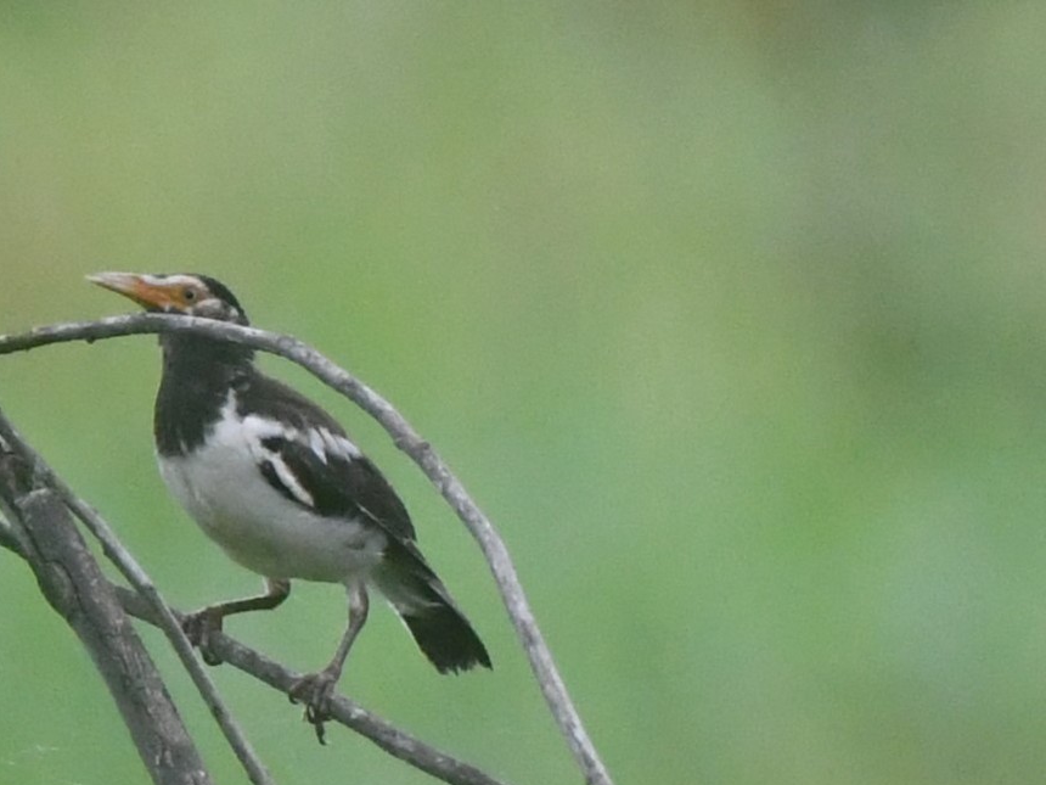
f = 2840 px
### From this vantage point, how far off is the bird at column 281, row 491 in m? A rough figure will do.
1.3

